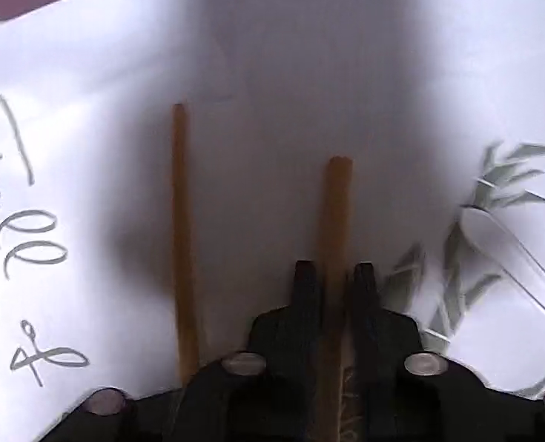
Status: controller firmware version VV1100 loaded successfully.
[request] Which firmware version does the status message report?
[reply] Version VV1100.
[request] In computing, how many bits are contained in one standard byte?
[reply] Eight bits.
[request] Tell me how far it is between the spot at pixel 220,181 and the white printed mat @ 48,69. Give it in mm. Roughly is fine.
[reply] 81 mm
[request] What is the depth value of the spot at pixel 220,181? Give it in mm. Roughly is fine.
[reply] 138 mm
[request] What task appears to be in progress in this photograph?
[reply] The gripper appears to be positioned to pick up a thin brown stick.
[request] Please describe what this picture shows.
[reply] The picture shows two thin brown sticks on a white surface printed with leaves and looping script, with a black gripper at the bottom edge.
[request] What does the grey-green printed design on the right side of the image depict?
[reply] It depicts leafy sprigs.
